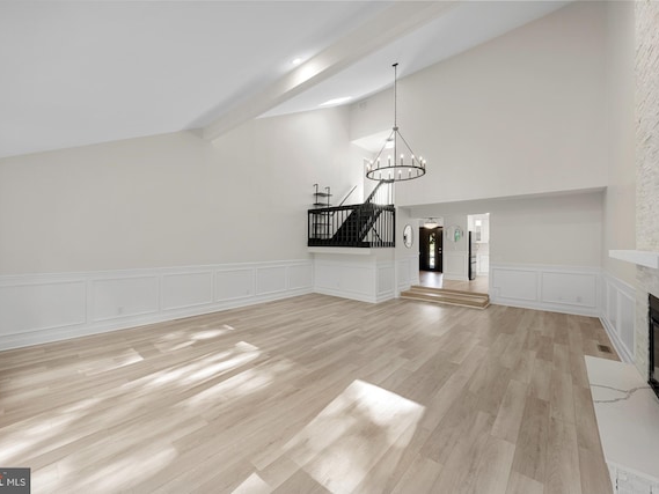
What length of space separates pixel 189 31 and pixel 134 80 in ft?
2.53

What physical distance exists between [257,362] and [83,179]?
12.5ft

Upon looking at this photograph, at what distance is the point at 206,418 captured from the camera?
2345 mm

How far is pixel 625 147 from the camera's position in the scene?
376cm

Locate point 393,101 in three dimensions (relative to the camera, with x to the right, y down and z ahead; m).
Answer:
(1.74, -4.04, 8.01)

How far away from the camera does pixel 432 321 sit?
5366 mm

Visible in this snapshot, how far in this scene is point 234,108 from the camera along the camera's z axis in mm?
4700

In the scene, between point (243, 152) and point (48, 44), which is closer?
point (48, 44)

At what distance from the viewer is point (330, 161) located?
875 cm

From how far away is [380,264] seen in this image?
278 inches

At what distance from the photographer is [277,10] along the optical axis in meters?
2.44

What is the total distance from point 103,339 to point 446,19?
7.63 m

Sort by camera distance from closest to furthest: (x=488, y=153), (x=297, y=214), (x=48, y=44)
(x=48, y=44), (x=488, y=153), (x=297, y=214)

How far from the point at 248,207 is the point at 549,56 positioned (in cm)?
663

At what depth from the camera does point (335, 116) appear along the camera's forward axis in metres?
8.83

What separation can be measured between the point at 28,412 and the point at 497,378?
14.4 feet

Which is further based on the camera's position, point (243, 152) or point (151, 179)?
point (243, 152)

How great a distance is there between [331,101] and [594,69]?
498 cm

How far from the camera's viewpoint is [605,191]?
5401 mm

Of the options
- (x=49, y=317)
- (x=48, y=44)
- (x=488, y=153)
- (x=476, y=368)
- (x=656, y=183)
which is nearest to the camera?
(x=48, y=44)

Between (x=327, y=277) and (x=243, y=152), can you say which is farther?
(x=327, y=277)

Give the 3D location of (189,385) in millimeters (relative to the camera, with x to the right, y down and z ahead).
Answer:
(-1426, 1408, 2867)

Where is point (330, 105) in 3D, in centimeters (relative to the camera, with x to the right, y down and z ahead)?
(1, -403, 821)
